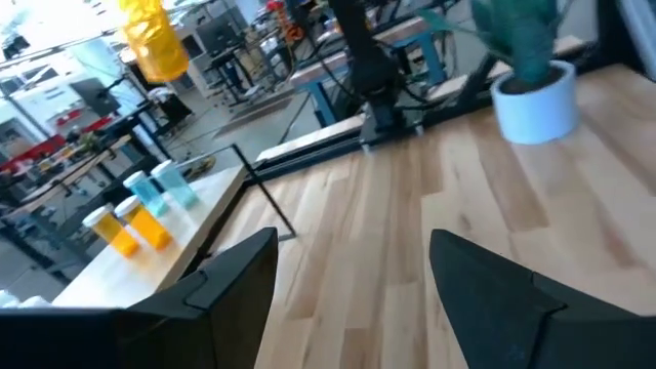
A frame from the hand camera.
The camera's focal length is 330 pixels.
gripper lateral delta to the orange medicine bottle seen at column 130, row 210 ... left by 22.7 cm
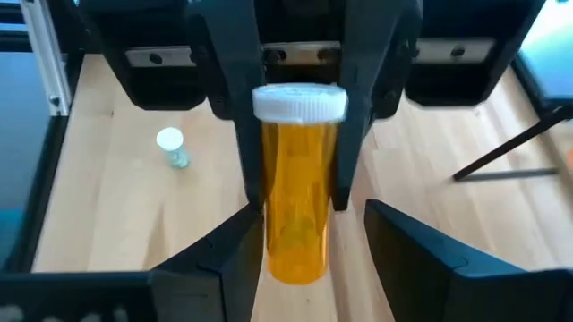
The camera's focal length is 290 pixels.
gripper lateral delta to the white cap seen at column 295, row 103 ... left by 1.0 cm
